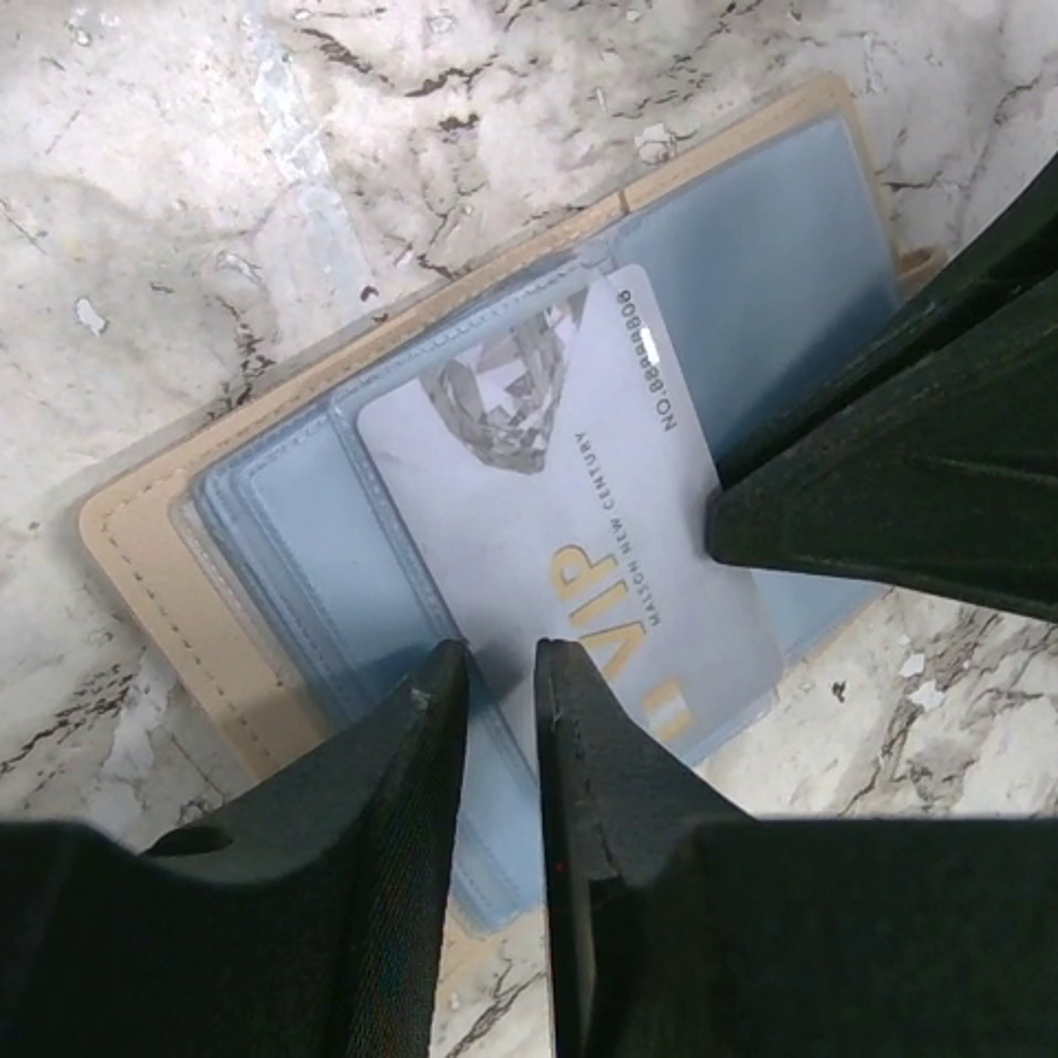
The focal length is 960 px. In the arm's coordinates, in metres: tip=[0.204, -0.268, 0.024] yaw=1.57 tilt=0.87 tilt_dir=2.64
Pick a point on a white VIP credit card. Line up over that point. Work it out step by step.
White VIP credit card: pixel (534, 446)
Where the gripper would land: (486, 653)
Offset right in the picture: about 0.008 m
Offset up in the picture: about 0.033 m
Picture right, in the arm's axes = (cos(yaw), sin(yaw)) = (cos(1.57), sin(1.57)) = (0.001, 1.000)
Picture up, in the arm's axes = (-sin(yaw), cos(yaw)) = (-1.000, 0.001)
Move = offset right * picture right + offset up * picture up = 0.008 * (0.001, 1.000) + 0.033 * (-1.000, 0.001) = (-0.033, 0.008) m
Target = tip + move = (0.204, -0.268) + (-0.033, 0.008) = (0.171, -0.260) m
Distance to move = sqrt((-0.033)^2 + 0.008^2) = 0.034 m
Lined up before moving (within 0.02 m)? 0.034 >= 0.02, so no
